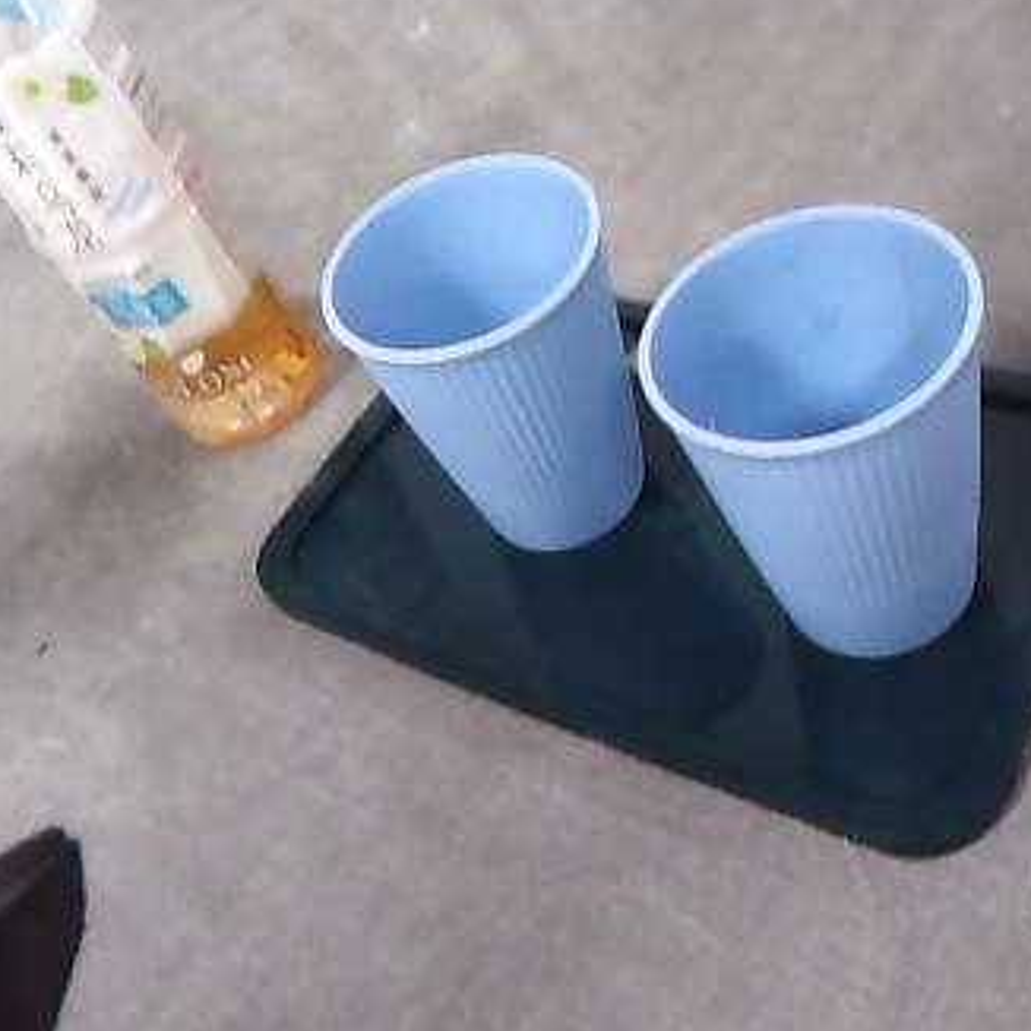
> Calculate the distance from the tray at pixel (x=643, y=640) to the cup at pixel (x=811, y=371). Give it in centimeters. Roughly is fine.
Around 10 centimeters, point to point.
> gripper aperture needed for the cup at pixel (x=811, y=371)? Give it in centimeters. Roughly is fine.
roughly 7 centimeters
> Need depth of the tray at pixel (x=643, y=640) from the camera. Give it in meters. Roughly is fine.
0.43 meters, roughly.
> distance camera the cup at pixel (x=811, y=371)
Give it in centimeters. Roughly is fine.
The camera is 40 centimeters from the cup at pixel (x=811, y=371).
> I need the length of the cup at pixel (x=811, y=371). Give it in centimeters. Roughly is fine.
It comes to about 12 centimeters.
